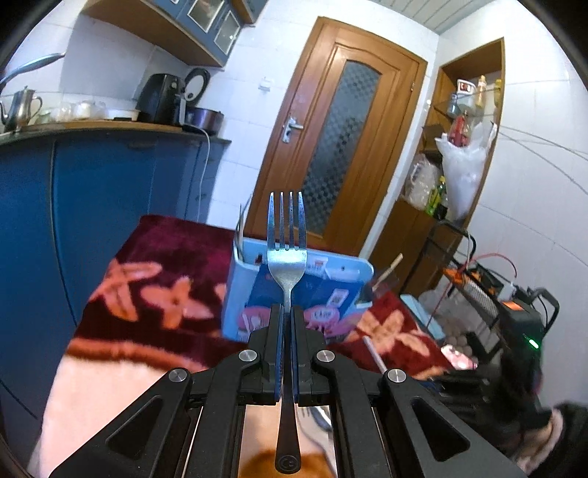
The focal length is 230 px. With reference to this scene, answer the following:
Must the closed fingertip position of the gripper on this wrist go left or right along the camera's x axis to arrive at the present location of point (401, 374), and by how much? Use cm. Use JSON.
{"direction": "right", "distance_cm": 3.9}

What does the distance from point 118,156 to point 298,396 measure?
753 millimetres

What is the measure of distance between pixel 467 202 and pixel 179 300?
935 millimetres

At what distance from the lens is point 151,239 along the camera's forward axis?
1.227ft

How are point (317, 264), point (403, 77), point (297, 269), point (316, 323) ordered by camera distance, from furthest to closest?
point (403, 77) → point (317, 264) → point (316, 323) → point (297, 269)

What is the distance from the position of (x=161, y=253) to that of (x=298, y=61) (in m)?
1.498

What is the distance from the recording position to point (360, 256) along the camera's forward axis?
64.96 inches

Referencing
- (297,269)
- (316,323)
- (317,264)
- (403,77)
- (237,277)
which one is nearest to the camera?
(297,269)

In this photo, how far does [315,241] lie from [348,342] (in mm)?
1337

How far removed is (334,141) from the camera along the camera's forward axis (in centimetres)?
134.3

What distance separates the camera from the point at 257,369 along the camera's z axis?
0.076 m

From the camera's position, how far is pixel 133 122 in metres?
0.512

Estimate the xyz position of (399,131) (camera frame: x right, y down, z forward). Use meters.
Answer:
(0.755, -0.829, 1.268)

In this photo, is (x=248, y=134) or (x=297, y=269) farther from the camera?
(x=248, y=134)

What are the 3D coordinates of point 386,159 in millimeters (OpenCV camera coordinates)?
(660, -633, 1359)

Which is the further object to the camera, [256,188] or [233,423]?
[256,188]

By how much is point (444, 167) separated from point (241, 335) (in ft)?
2.805

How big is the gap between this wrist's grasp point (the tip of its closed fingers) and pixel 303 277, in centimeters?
9.3

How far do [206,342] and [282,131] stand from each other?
4.612 ft

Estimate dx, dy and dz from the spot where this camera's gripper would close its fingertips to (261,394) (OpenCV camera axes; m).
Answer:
(-0.009, 0.014, -0.064)

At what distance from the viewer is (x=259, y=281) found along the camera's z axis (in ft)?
0.714

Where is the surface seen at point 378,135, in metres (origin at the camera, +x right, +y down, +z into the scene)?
(0.601, -0.784, 1.299)

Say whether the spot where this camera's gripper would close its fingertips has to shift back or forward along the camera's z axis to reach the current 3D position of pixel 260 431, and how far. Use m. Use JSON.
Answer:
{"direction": "forward", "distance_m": 0.029}

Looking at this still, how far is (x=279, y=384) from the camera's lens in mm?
71

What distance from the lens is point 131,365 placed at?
0.545 ft

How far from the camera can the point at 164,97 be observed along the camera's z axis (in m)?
0.774

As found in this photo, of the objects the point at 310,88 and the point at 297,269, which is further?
the point at 310,88
